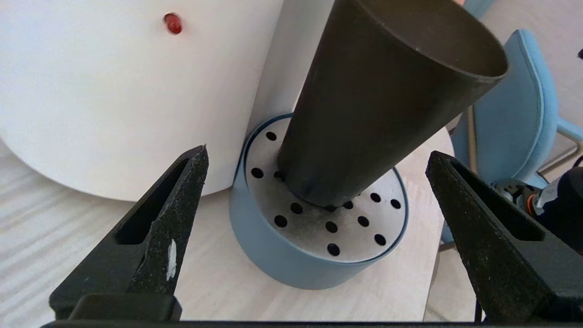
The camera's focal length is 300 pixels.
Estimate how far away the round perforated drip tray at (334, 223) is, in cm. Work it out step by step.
Physical span ≈ 10.6 cm
Endpoints: (236, 172), (390, 252)
Apparent span = sqrt((390 - 236)^2 + (252 - 172)^2) = 174 px
Depth = focal length * physical span / apparent span = 300 * 10.6 / 174 = 18.3 cm
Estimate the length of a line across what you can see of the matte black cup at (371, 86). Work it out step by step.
Physical span ≈ 6.5 cm
Endpoints: (324, 27), (418, 146)
Apparent span = sqrt((418 - 324)^2 + (146 - 27)^2) = 152 px
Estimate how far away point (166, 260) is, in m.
0.081
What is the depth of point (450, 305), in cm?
118.8
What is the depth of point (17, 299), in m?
0.156
